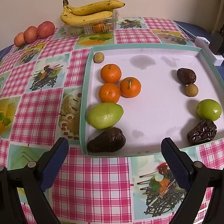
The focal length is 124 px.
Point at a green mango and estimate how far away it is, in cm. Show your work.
Position in the image: (104, 114)
Edges: (87, 120), (123, 110)
Span in pixels = sqrt((123 - 87)**2 + (120 - 110)**2) = 37 px
True span ~ 5.5 cm
Depth = focal length * true span / span in pixels = 124 * 5.5 / 37 = 18.4 cm
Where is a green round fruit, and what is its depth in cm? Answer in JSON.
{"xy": [208, 110], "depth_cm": 16.3}
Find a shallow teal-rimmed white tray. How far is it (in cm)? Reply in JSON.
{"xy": [154, 46], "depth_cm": 26.4}
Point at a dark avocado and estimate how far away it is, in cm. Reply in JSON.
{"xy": [107, 140], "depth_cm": 16.0}
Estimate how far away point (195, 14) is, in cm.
37.0
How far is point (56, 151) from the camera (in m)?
0.08
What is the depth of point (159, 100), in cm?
21.4
